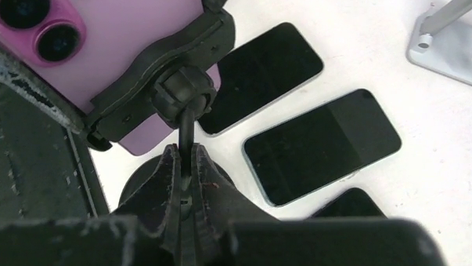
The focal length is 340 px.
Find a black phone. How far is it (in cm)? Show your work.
Location: (332, 141)
Endpoints: (256, 176), (385, 116)
Size in the image = sqrt((385 - 256)^2 + (176 - 116)^2) = 142 px
Real size: about 14.6 cm
Distance = focal length * real size / size in the image = 340 * 14.6 / 142 = 35.0 cm
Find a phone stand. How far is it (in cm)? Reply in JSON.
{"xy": [444, 39], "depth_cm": 35.4}
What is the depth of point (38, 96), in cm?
11.4
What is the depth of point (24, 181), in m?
0.341
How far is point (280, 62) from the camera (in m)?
0.360
